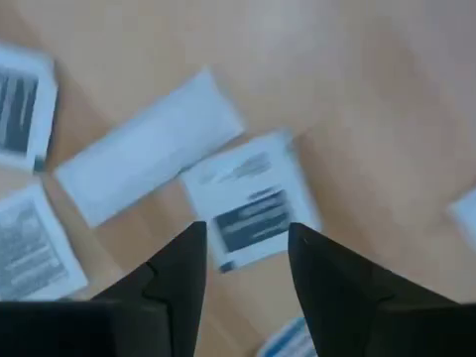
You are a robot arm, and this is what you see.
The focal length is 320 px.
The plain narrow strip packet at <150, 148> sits 5.8 centimetres from the gripper's fingertips.
